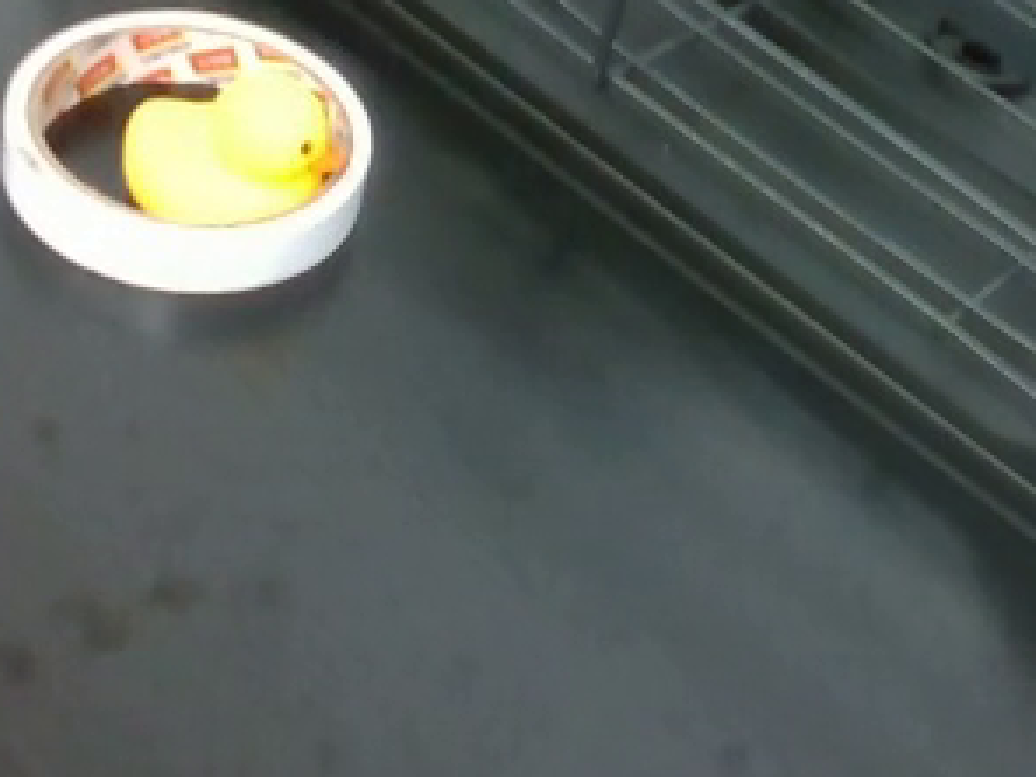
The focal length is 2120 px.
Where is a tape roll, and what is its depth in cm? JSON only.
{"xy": [145, 47], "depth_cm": 57.9}
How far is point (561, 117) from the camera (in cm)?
61.3
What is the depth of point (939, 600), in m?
0.533
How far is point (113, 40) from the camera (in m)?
0.572
